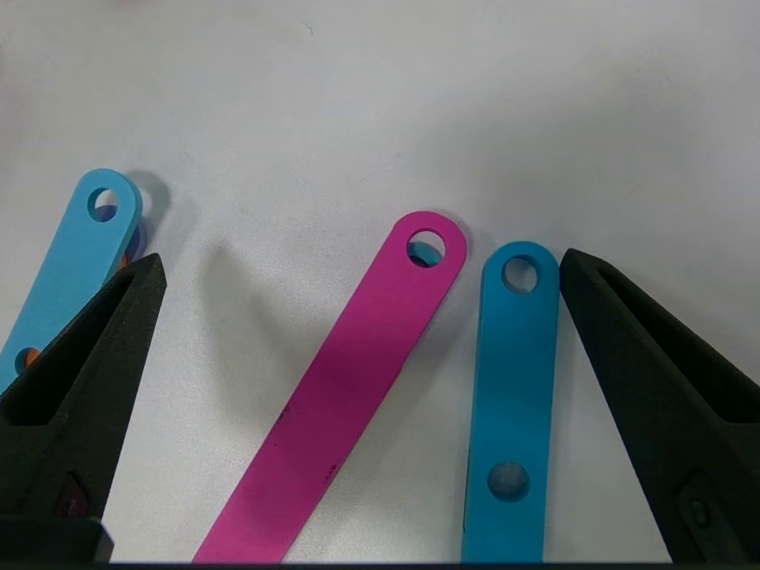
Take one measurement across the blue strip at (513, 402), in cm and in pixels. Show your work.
True size ≈ 1.9 cm
Edge pixels: (473, 400), (552, 405)
Size in the image = √((552 − 473)² + (405 − 400)²) = 79 px
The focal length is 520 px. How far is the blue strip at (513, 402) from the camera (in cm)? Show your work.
Depth = focal length × true size ÷ size in the image = 520 × 1.9 ÷ 79 = 12.5 cm
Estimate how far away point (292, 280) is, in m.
0.144
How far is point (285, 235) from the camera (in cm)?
14.5
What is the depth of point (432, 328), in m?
0.136
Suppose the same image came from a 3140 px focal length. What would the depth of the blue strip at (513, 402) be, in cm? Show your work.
Depth = focal length × true size ÷ size in the image = 3140 × 1.9 ÷ 79 = 75.5 cm
